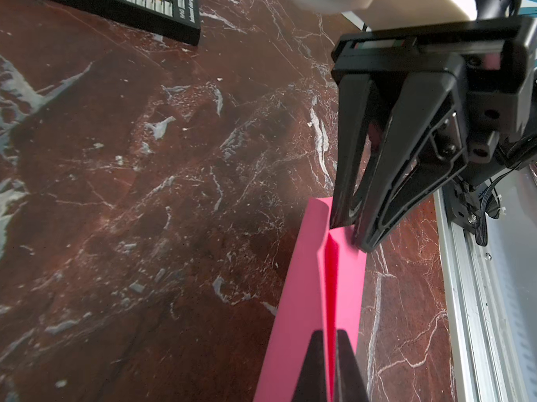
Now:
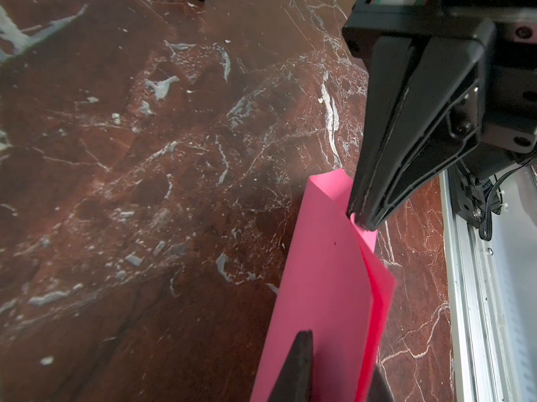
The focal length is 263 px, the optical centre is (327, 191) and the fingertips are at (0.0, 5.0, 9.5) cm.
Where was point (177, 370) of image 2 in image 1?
[178, 388]
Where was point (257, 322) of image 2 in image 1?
[253, 340]
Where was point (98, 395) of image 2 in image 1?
out of view
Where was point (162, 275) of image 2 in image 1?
[163, 300]
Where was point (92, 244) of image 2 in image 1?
[99, 275]
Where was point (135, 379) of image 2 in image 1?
[140, 397]
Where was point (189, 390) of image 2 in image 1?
out of view
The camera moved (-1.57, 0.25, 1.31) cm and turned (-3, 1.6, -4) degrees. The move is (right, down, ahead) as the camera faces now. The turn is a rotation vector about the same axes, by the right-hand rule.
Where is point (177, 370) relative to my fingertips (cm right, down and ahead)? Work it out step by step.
Match in image 1: (178, 388)
Lens distortion: small
Without the rotation = (178, 388) rotated by (3, -1.6, 4) degrees = (161, 360)
Disparity in x = 161 − 177 = -16 px
Pixels from centre = 161 − 327 = -166 px
Depth = (focal length × move right − pixels from centre × move ahead) / disparity = (263 × (-1.57) − (-166) × 1.31) / (-16) = (-412.91 − (-217.46)) / (-16) = -195.45 / (-16) = 12.2 cm
Right of the camera ≈ -7.0 cm
Down from the camera ≈ 7.8 cm
From the fingertips = (right, down, depth) − fingertips = (-7.0, 7.8, 12.2) − (0.0, 5.0, 9.5) = (-7.0, 2.8, 2.7) cm
Is that point where the fingertips would close? no
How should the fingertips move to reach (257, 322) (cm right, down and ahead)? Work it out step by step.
Match in image 1: (253, 340)
Lens distortion: small
Without the rotation = (253, 340) rotated by (3, -1.6, 4) degrees = (238, 318)
Disparity in x = 238 − 257 = -19 px
Pixels from centre = 238 − 327 = -89 px
Depth = (focal length × move right − pixels from centre × move ahead) / disparity = (263 × (-1.57) − (-89) × 1.31) / (-19) = (-412.91 − (-116.59)) / (-19) = -296.32 / (-19) = 15.6 cm
Right of the camera ≈ -4.2 cm
Down from the camera ≈ 7.3 cm
From the fingertips = (right, down, depth) − fingertips = (-4.2, 7.3, 15.6) − (0.0, 5.0, 9.5) = (-4.2, 2.3, 6.1) cm
Is that point where the fingertips would close? no
